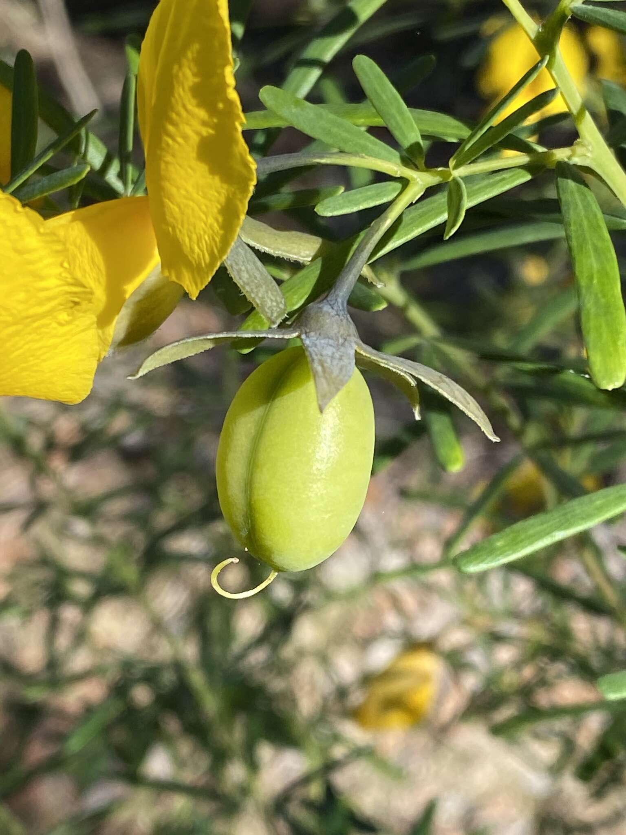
lens-to-sunlit leaf @ column 325, row 125 distance ... 8.1 centimetres
camera-to-green stem @ column 370, row 243 distance ... 7.3 centimetres
dist the sunlit leaf @ column 325, row 125 to the green stem @ column 370, row 243 ... 1.3 centimetres
camera range to the swollen pea pod @ column 294, row 467 ... 7.3 centimetres
the yellow petal @ column 109, row 254 z-depth ... 7.8 centimetres
the narrow green leaf @ column 391, row 241 camera range ... 8.2 centimetres
distance from the narrow green leaf @ column 391, row 241 to the swollen pea pod @ column 294, row 467 ... 1.9 centimetres
the surface at column 280, row 487 depth (from camera) ... 7.3 centimetres
